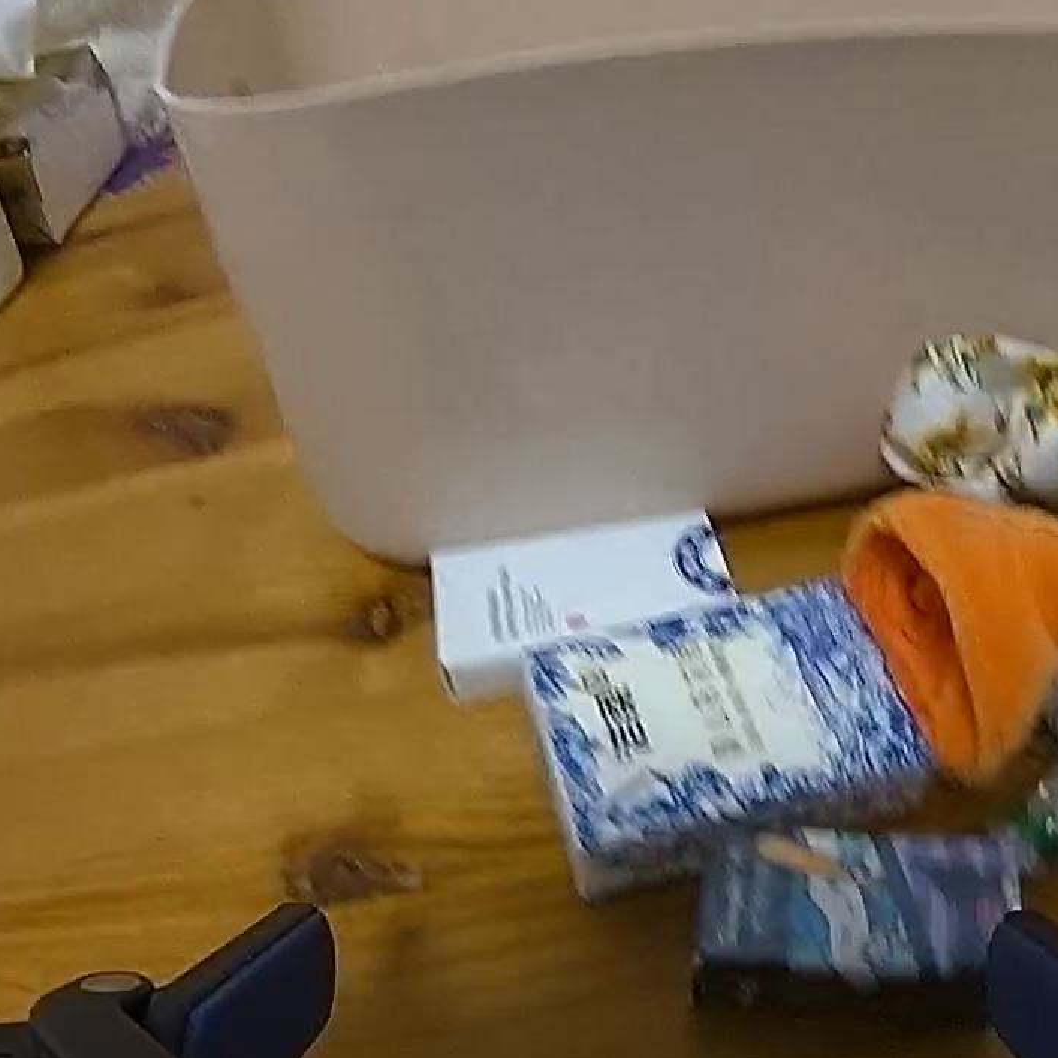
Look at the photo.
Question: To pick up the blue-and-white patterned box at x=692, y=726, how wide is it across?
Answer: 6.1 centimeters

